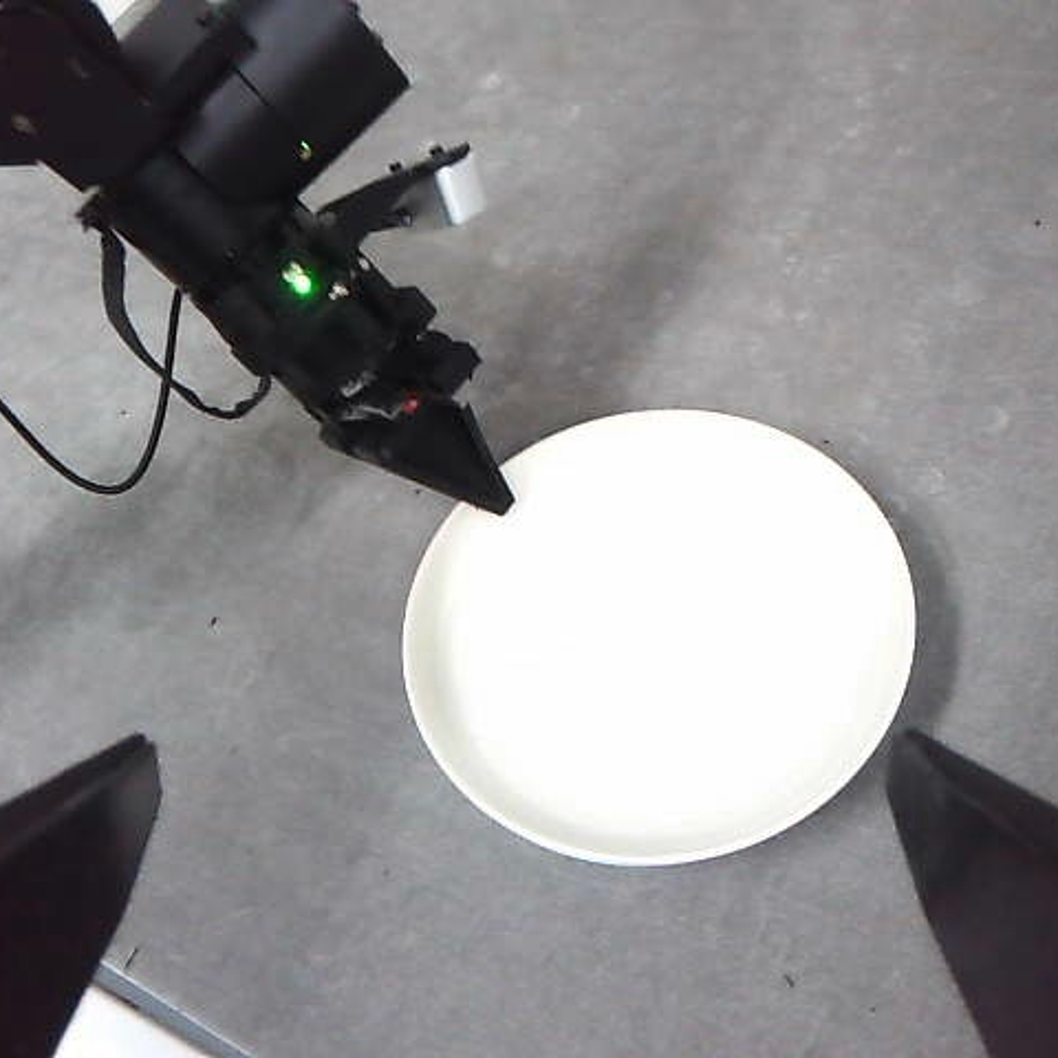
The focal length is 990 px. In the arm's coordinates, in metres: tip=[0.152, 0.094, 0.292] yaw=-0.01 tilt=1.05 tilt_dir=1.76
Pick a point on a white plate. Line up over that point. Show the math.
White plate: at (660, 631)
Going straight down, the gripper lands: below the picture
Offset right in the picture: about -0.024 m
Offset up in the picture: about 0.174 m
Picture right, in the arm's axes = (cos(yaw), sin(yaw)) = (cos(-0.01), sin(-0.01)) = (1.000, -0.010)
Picture up, in the arm's axes = (-sin(yaw), cos(yaw)) = (0.010, 1.000)
Move = offset right * picture right + offset up * picture up = -0.024 * (1.000, -0.010) + 0.174 * (0.010, 1.000) = (-0.022, 0.174) m
Goal = tip + move = (0.152, 0.094) + (-0.022, 0.174) = (0.130, 0.268) m
Distance to move = sqrt((-0.022)^2 + 0.174^2) = 0.175 m
Lined up before moving (within 0.02 m)? 0.175 >= 0.02, so no
